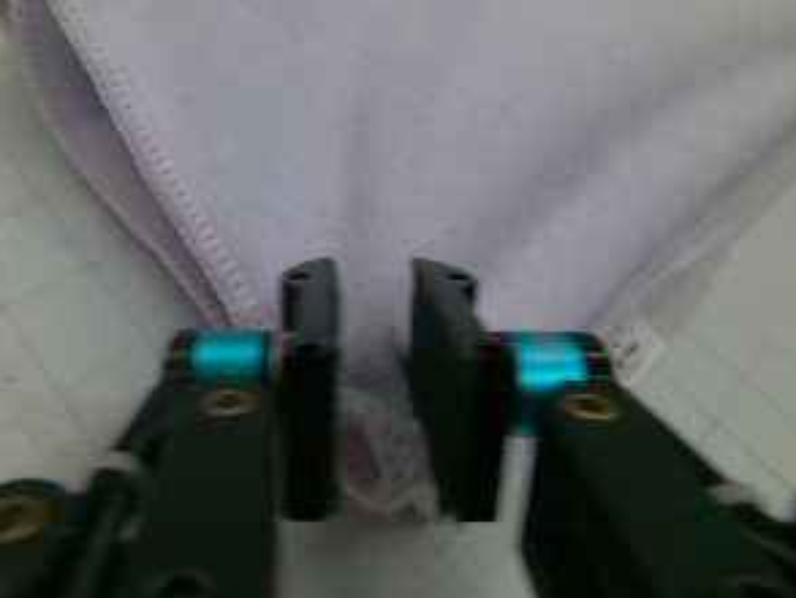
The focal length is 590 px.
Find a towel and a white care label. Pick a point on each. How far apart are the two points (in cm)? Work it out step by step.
Towel: at (509, 115), depth ≈ 17.2 cm
White care label: at (637, 346), depth ≈ 15.4 cm
Offset in the image plane ≈ 7.1 cm
Depth offset = 17.2 − 15.4 = 1.8 cm
Total distance = √(offset in the image plane² + depth offset²) = √(7.1² + 1.8²) = 7.3 cm
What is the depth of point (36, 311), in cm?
12.4
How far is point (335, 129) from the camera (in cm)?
14.5
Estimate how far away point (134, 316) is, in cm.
12.8
